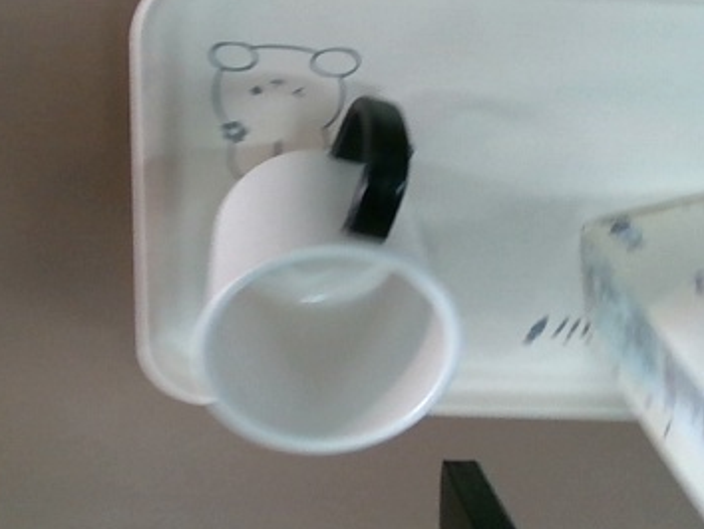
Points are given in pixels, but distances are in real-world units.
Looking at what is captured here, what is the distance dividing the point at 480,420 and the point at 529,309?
2.99 inches

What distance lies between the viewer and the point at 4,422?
39.6 cm

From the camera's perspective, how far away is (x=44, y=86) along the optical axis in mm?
297

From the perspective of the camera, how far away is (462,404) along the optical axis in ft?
1.361

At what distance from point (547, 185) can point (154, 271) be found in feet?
0.594

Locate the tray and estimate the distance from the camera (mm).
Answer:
(559, 82), 320 mm

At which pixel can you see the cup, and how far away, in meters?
[325, 311], 0.374 meters

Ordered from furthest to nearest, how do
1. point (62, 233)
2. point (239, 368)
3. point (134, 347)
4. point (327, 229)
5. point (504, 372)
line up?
point (504, 372), point (134, 347), point (62, 233), point (239, 368), point (327, 229)

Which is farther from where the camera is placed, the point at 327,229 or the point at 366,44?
the point at 366,44

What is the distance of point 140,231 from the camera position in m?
0.331

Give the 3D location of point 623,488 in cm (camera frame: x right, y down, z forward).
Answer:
(15.2, 12.5, 46.9)

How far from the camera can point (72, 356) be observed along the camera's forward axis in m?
0.377

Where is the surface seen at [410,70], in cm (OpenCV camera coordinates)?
(2.3, -7.9, 31.0)

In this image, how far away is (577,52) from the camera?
314 millimetres

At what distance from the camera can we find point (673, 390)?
32.6cm

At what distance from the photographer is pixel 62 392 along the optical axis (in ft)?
1.277

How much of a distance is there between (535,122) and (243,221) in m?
0.131

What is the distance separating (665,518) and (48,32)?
43.3 centimetres

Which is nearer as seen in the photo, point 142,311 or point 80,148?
point 80,148
